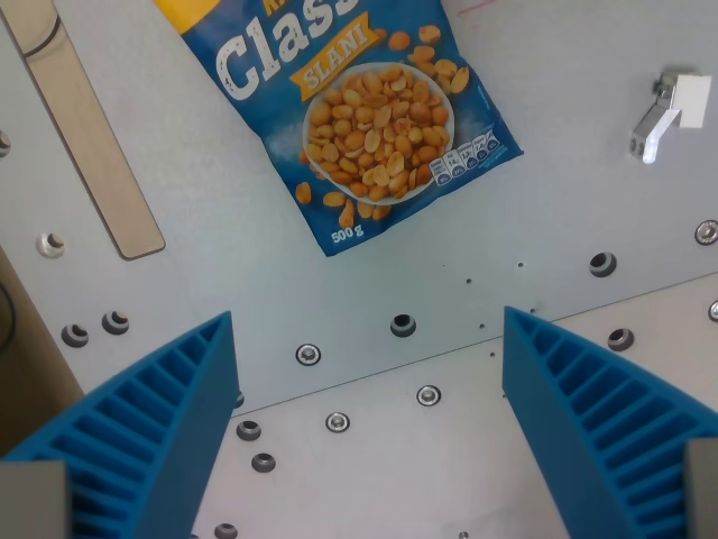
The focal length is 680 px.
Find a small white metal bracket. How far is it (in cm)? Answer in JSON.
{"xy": [670, 112], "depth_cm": 39.3}
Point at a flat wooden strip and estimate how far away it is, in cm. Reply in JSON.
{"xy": [84, 135], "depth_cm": 41.3}
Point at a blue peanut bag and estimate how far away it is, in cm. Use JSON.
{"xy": [359, 101], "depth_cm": 38.5}
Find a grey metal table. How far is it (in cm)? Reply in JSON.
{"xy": [224, 247], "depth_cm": 44.7}
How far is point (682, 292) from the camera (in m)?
0.47
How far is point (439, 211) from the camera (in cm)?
44.0
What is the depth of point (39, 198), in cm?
43.0
